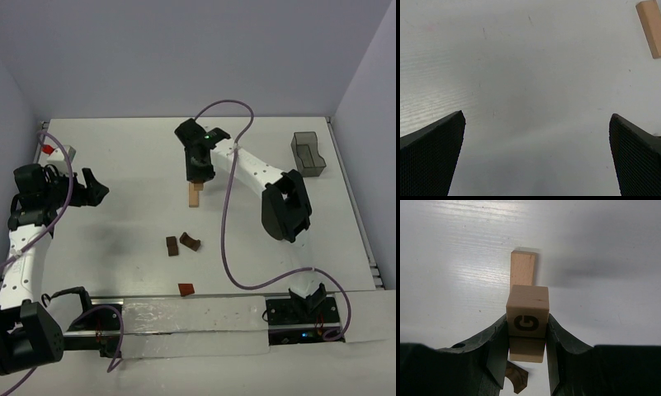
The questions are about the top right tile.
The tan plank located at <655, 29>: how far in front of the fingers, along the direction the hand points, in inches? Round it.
9 in

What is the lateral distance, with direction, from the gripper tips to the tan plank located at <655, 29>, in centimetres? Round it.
right: 17 cm

